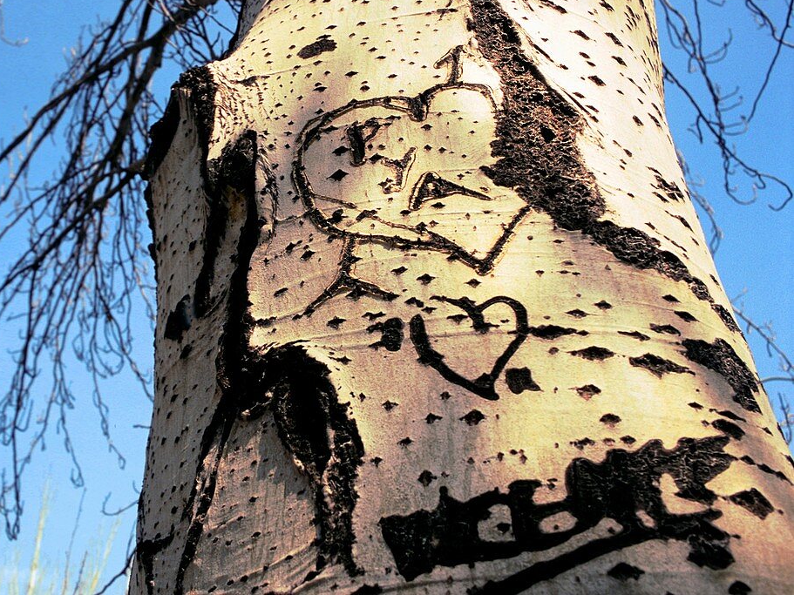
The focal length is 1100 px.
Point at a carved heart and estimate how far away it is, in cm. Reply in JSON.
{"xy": [478, 327], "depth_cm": 74.0}
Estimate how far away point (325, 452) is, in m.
0.72
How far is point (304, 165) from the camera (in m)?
0.89
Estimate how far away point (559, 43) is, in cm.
95.3
